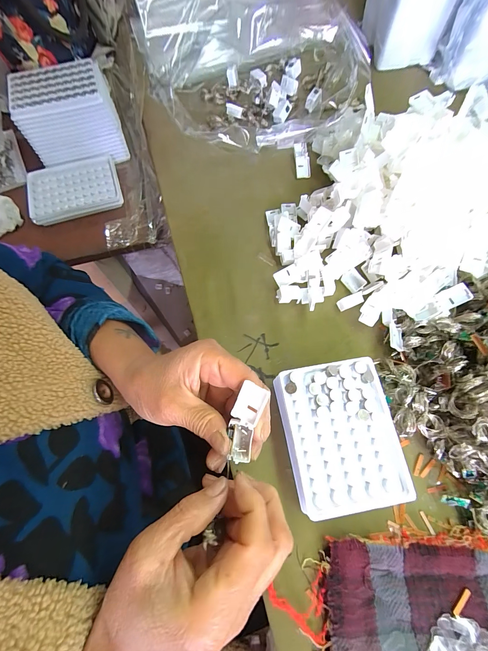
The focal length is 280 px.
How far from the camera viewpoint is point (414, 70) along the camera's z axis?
19.72 inches

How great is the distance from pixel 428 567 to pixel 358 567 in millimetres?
61

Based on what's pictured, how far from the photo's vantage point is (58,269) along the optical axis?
1.078 ft

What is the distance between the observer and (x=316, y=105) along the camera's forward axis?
1.463ft

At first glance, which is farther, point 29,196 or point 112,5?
point 112,5

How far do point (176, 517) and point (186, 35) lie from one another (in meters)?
0.699

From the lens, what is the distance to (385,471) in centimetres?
23.4

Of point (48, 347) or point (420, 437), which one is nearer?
point (48, 347)

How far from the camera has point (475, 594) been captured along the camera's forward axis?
0.669 ft

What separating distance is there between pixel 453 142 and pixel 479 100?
0.785 feet

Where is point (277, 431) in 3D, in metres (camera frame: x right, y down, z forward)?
(0.035, 0.110, 0.275)

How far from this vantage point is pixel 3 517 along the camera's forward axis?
16.9 centimetres

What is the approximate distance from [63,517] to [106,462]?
0.167ft

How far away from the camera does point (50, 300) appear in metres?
0.295

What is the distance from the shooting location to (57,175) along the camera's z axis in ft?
1.517

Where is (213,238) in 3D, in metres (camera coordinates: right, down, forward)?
(-0.038, -0.109, 0.375)

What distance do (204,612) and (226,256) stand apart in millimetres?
328

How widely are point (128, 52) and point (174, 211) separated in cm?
38.6

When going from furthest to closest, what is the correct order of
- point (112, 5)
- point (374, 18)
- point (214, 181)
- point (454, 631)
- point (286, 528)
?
point (112, 5), point (374, 18), point (214, 181), point (454, 631), point (286, 528)

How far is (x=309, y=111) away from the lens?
0.450 metres

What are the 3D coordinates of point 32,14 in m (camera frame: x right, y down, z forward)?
(-0.304, -0.446, 0.461)

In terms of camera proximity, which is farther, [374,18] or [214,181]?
[374,18]

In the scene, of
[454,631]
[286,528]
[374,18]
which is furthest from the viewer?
[374,18]
